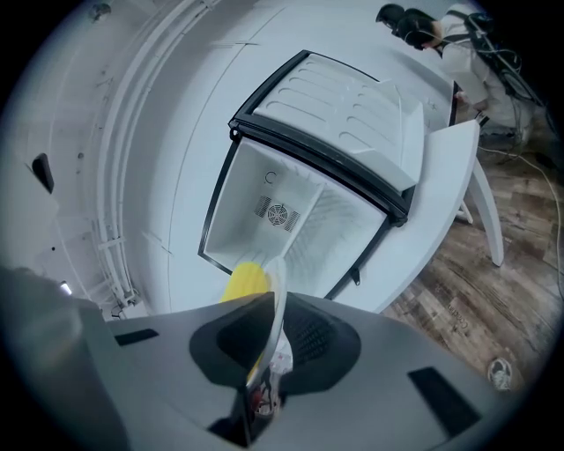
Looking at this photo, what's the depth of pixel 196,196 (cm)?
Approx. 109.0 cm
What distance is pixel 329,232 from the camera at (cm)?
Approx. 52.5 cm
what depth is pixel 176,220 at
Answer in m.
Approx. 1.207 m
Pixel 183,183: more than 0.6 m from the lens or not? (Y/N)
Y
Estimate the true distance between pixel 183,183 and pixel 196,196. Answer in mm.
Approx. 202 mm
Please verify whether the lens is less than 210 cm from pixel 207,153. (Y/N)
Y
